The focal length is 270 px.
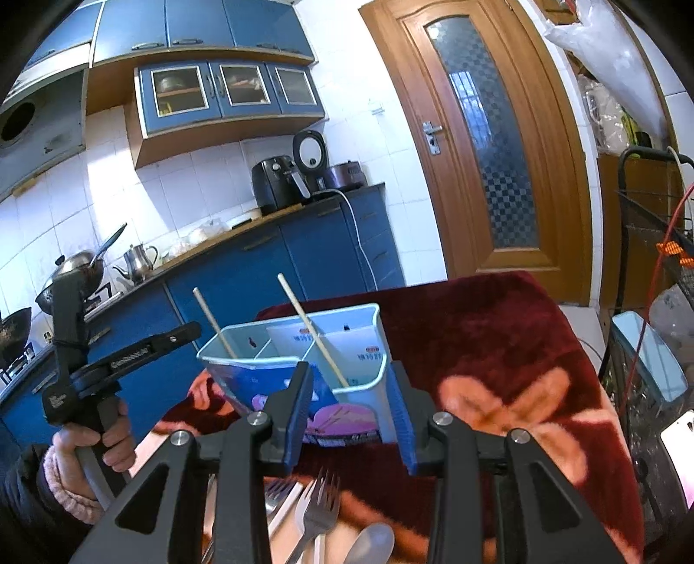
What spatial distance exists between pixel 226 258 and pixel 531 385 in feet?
2.735

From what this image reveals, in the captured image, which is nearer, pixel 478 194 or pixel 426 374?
pixel 426 374

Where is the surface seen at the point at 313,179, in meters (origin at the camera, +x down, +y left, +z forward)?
(-0.669, 0.189, 1.350)

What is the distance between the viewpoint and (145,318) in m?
0.582

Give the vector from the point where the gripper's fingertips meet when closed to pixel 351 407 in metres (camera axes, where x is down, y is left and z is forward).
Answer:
(0.044, -0.002, 0.062)

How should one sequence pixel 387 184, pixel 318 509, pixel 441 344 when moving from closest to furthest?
pixel 318 509, pixel 441 344, pixel 387 184

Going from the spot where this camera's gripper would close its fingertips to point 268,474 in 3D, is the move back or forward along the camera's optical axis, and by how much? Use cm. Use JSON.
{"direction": "back", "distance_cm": 6.6}

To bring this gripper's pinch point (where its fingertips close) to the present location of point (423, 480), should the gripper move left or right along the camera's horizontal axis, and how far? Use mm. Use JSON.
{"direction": "right", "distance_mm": 57}

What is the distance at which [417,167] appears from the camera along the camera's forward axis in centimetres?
126.4

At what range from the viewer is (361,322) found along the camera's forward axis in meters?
0.228

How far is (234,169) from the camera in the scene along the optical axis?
4.092 feet

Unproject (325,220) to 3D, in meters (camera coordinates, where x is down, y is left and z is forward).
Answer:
(-0.354, 0.095, 1.122)

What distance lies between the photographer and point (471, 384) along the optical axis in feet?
0.782

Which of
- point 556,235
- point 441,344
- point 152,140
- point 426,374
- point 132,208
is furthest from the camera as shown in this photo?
point 556,235

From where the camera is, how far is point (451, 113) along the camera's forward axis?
0.980m

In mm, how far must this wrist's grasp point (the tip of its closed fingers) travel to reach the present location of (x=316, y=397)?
75

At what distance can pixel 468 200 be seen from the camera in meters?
1.178

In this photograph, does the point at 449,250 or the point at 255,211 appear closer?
the point at 255,211

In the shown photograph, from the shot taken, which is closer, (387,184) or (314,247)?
(314,247)

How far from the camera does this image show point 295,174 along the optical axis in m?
1.117

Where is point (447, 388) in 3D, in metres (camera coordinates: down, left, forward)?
(0.089, -0.101, 0.248)

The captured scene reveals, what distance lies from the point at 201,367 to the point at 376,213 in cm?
115.8

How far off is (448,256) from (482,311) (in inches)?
45.09

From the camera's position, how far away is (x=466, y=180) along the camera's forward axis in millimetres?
1134

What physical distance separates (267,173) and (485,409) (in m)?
1.231

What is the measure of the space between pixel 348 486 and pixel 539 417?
0.599ft

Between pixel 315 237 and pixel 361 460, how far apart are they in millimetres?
977
